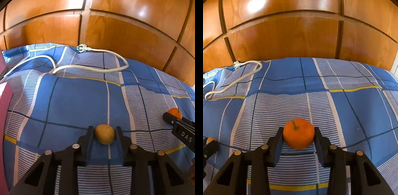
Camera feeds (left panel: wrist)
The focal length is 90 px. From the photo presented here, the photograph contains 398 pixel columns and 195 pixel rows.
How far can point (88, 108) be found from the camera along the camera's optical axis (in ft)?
0.47

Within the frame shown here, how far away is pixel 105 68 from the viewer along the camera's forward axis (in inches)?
8.83

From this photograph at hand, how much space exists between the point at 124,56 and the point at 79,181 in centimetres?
37.6

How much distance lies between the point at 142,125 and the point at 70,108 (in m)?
0.12

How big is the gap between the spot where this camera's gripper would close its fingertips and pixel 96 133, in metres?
0.02

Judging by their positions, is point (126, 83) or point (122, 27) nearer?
point (126, 83)

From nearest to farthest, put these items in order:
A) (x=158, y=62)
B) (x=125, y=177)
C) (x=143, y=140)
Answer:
(x=125, y=177) < (x=143, y=140) < (x=158, y=62)

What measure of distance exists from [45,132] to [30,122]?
3.4 cm

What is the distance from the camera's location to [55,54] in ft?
0.84

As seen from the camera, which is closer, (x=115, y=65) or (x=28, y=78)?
(x=28, y=78)

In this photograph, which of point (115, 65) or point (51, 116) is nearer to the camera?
point (51, 116)

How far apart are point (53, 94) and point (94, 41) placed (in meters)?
0.24

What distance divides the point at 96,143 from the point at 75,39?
320 mm

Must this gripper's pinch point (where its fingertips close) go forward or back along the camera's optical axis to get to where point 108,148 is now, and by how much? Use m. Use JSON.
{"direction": "back", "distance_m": 0.018}

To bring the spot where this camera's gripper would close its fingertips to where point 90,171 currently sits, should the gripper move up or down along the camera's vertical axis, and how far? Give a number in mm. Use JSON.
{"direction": "down", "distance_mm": 45}

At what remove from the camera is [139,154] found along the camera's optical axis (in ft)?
0.20

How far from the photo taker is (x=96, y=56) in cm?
25.1

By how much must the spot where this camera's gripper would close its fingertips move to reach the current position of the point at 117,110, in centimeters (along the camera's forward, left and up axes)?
(2.3, -2.4, 2.2)

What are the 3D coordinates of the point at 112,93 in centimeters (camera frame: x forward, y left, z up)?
(17.1, -2.7, 0.7)

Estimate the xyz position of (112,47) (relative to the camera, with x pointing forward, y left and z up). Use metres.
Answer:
(0.295, -0.049, 0.182)

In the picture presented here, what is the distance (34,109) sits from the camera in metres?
0.13

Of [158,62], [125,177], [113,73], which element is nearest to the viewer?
[125,177]

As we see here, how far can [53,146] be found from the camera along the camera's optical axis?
0.10m

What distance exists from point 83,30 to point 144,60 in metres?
0.26

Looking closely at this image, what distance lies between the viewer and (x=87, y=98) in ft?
0.51

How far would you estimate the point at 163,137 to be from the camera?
4.99 inches

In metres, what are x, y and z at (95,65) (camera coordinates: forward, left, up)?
(0.225, 0.006, 0.080)
